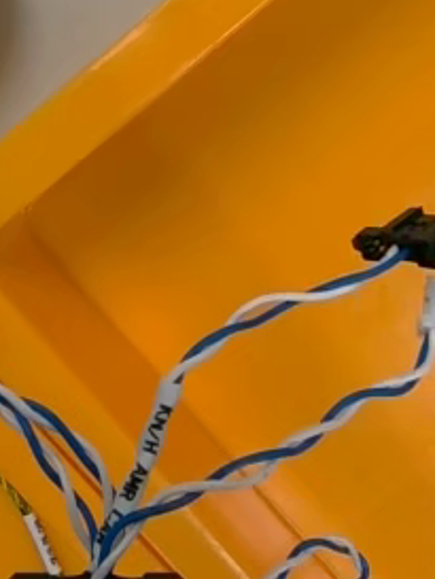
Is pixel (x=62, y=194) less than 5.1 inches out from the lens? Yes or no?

no

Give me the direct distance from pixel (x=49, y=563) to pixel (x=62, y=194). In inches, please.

4.9 inches

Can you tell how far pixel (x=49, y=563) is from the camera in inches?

11.3 inches

